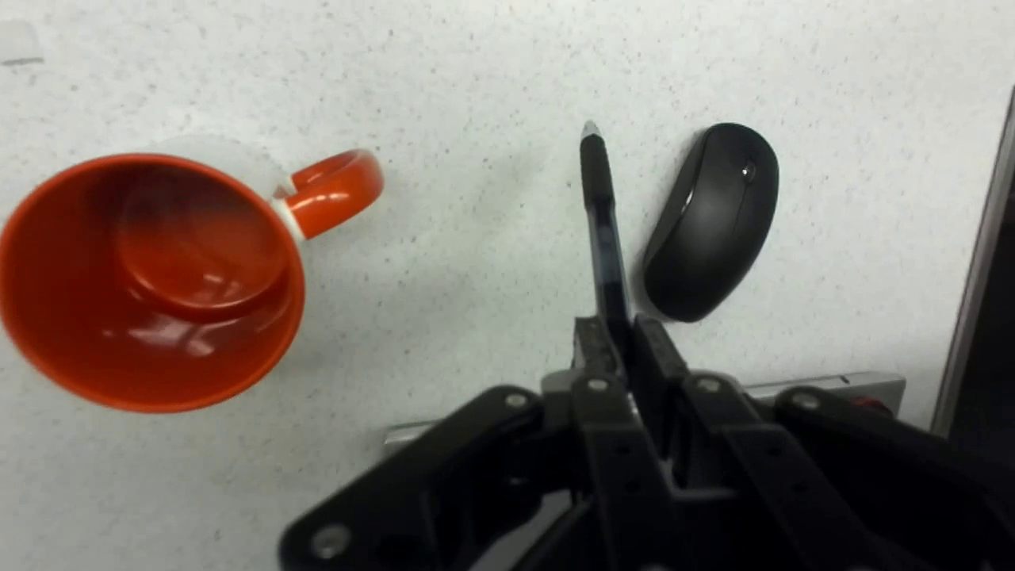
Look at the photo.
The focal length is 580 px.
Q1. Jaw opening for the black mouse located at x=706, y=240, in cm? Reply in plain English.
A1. The breadth of the black mouse located at x=706, y=240 is about 6.0 cm.

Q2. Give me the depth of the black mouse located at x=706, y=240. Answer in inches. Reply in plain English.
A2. From the viewpoint of this photo, the black mouse located at x=706, y=240 is 12.6 in away.

